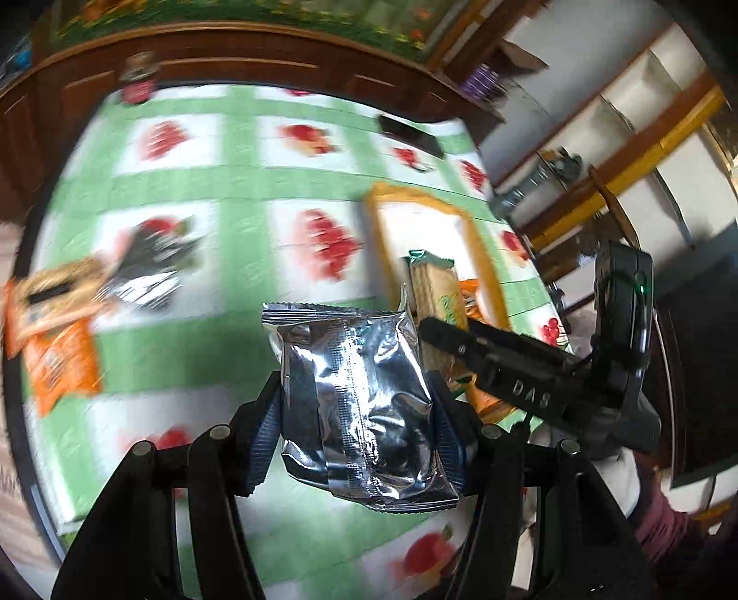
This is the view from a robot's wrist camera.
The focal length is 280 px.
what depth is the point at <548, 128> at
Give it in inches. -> The depth is 44in.
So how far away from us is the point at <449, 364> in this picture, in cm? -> It's 16cm away.
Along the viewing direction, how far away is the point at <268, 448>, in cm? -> Roughly 9cm.
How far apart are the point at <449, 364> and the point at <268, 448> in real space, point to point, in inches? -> 4in
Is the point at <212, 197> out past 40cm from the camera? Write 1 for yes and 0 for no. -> 0
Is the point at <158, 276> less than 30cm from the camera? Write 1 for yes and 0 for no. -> 1
